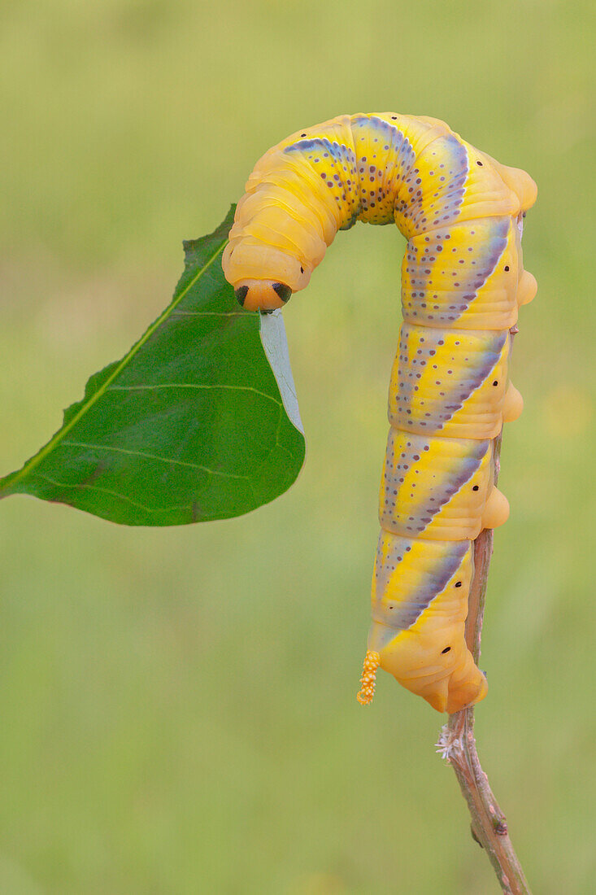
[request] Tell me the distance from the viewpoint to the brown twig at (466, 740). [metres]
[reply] ~0.181 m
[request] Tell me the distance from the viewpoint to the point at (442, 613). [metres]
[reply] ~0.181 m
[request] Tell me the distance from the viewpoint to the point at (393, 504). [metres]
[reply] ~0.181 m
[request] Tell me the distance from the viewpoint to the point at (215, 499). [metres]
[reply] ~0.162 m
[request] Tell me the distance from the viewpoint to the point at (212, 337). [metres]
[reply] ~0.162 m
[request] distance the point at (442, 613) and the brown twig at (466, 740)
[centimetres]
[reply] ~1.9 cm
